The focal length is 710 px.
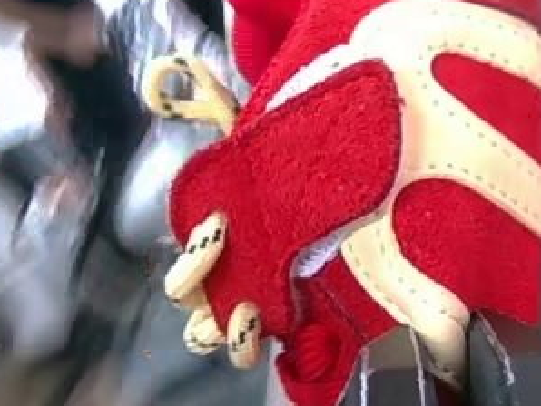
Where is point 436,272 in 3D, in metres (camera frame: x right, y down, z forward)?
(0.024, 0.010, 0.099)

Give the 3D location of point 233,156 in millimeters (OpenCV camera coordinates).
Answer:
(-6, -7, 115)

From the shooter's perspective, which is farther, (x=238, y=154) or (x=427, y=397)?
(x=238, y=154)

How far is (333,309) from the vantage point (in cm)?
10.5

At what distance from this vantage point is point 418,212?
0.101 meters

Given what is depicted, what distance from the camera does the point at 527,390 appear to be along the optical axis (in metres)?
0.068

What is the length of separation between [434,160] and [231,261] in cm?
3.6

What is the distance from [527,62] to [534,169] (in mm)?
17

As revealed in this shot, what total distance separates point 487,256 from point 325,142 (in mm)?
29

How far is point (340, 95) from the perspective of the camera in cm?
10.6

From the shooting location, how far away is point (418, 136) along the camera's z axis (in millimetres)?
104

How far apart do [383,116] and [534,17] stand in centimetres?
3.3

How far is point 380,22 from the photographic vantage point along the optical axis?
0.360 ft

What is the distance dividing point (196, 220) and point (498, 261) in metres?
0.049

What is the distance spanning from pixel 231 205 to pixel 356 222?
2.2 cm

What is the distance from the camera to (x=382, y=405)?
0.233 feet

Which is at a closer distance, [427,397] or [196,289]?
[427,397]

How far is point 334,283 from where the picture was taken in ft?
0.344

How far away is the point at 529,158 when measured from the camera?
0.106m

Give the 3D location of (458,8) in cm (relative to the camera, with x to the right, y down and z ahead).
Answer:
(2.9, -3.0, 10.8)
